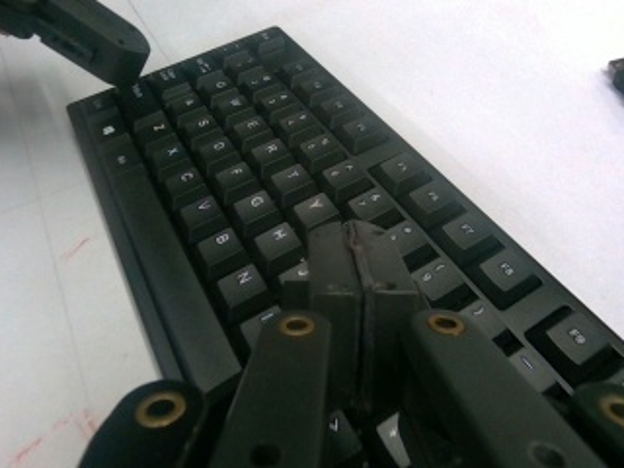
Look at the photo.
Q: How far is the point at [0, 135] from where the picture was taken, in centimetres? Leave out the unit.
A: 22.4
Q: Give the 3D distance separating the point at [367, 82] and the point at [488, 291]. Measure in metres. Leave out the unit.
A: 0.148
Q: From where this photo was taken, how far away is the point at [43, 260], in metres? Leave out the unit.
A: 0.177
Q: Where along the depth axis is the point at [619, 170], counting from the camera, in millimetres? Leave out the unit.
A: 199
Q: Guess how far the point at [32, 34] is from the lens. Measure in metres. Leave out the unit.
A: 0.168
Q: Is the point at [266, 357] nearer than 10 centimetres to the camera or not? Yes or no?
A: Yes
